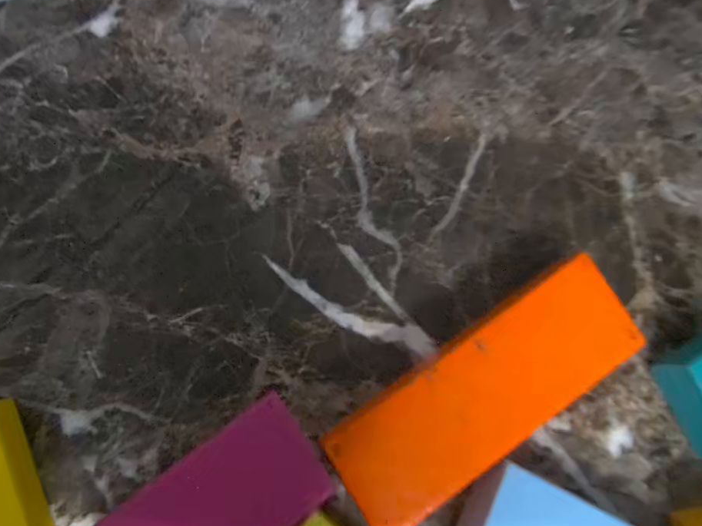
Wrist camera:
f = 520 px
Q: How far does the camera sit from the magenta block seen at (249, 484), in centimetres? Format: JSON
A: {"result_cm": 13.1}
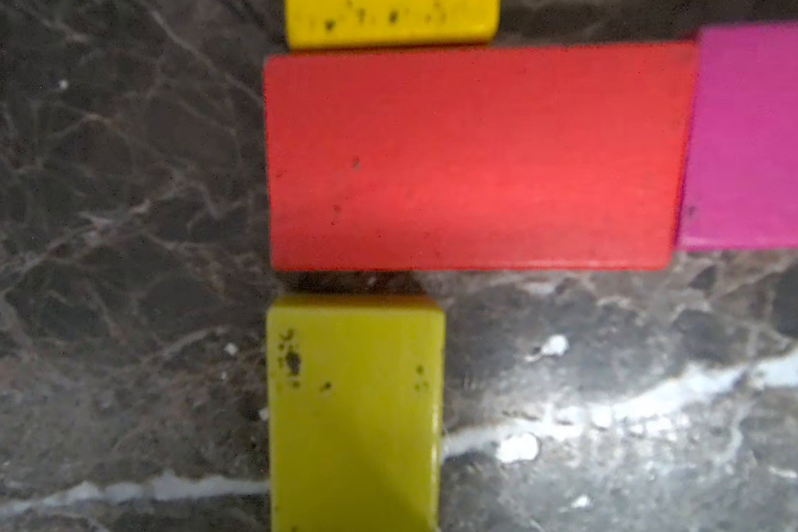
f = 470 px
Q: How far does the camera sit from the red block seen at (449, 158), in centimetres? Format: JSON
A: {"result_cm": 6.9}
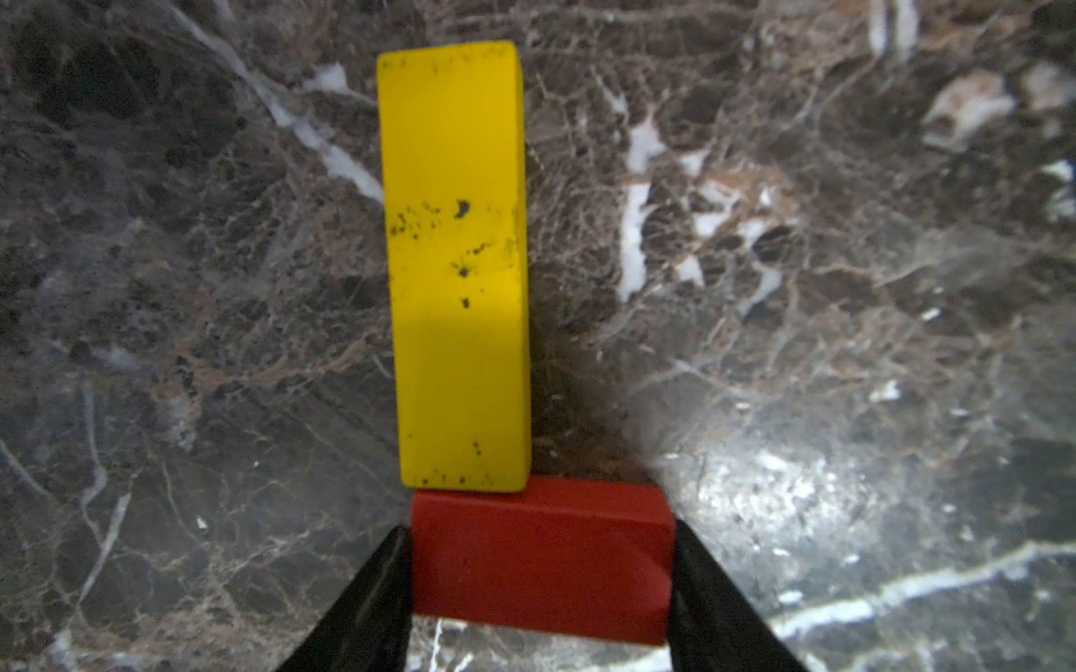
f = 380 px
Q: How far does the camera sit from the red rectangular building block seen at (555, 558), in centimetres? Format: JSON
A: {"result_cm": 8.4}
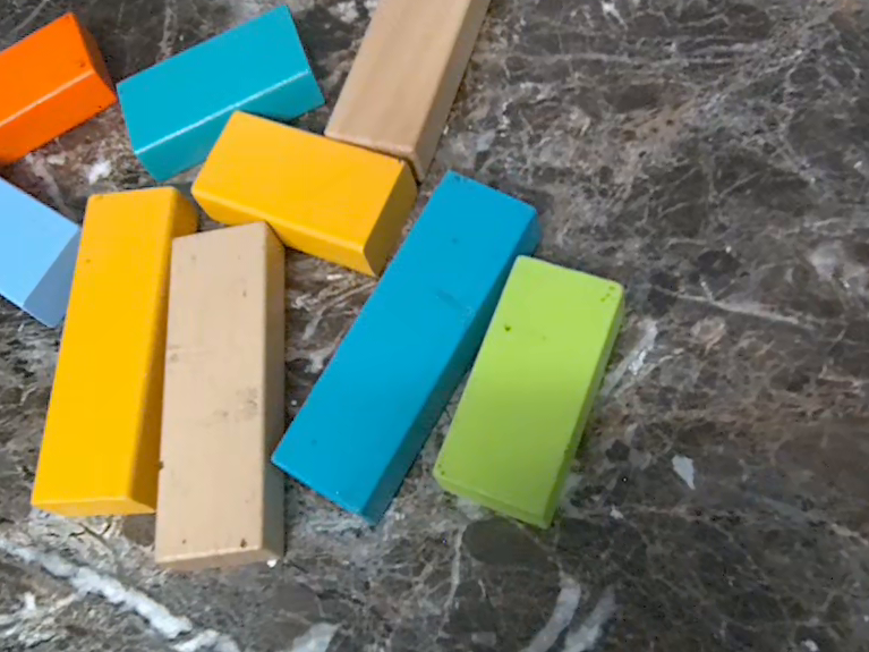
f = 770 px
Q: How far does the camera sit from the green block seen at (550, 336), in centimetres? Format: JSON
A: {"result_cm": 19.4}
